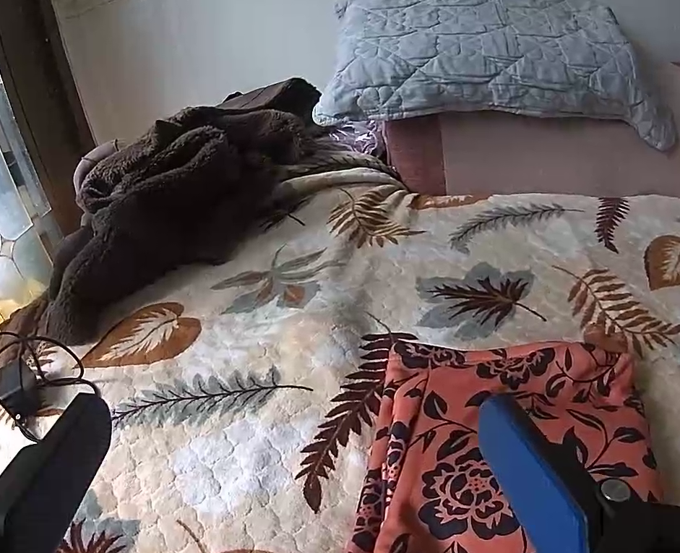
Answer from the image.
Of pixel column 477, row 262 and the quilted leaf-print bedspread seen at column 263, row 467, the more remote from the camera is pixel column 477, row 262.
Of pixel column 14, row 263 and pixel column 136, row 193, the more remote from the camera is pixel column 14, row 263.
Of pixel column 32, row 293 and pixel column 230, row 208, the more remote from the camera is pixel column 32, row 293.
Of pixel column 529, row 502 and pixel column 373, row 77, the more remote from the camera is pixel column 373, row 77.
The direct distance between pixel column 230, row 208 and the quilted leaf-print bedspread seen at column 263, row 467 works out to 425 millimeters.
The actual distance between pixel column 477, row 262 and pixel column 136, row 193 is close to 469 millimeters.
